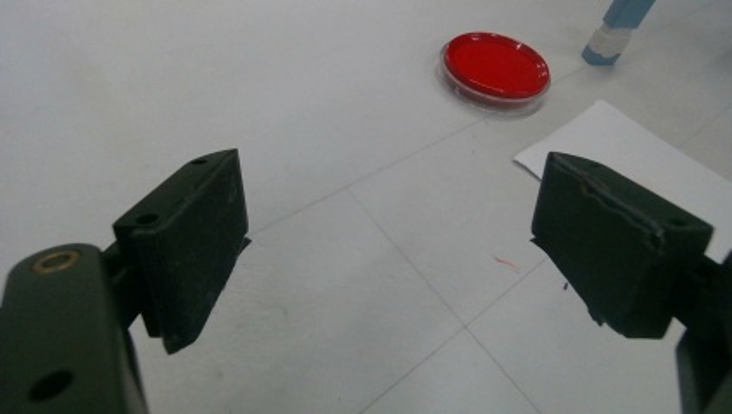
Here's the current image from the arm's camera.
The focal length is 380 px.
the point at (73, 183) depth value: 0.18 m
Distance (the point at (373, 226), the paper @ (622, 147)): 0.18 m
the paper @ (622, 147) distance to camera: 0.25 m
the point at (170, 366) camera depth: 0.14 m
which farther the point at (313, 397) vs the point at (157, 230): The point at (313, 397)
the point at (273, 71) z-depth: 0.26 m
